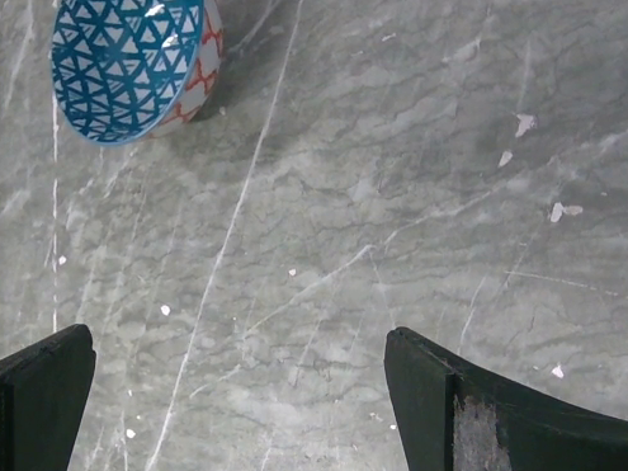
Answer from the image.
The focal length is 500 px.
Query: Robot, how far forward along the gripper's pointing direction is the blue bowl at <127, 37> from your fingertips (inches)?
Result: around 9.2 in
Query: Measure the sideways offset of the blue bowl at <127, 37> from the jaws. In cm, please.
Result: 7.9 cm to the left
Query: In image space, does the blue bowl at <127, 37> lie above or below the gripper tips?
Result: above
